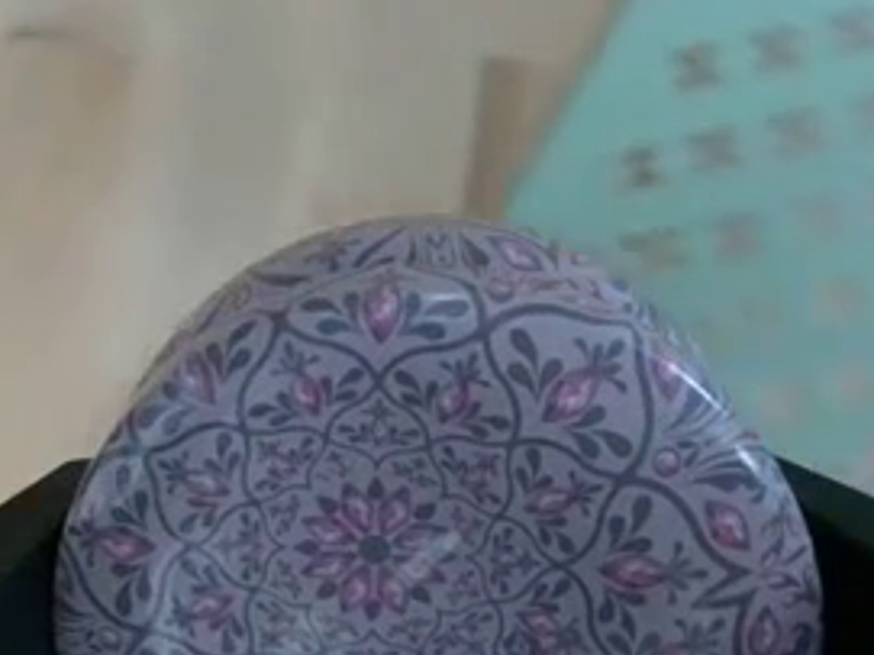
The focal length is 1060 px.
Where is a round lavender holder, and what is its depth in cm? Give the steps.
Pixel: (437, 588)
Edge pixels: (59, 571), (814, 571)
Size in the image = 814 - 59 = 755 px
Actual size ≈ 6.1 cm
Distance from the camera = focal length × actual size / size in the image = 1060 × 6.1 / 755 = 8.6 cm
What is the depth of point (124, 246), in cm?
27.1
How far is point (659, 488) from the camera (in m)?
0.082
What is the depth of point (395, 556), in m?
0.085
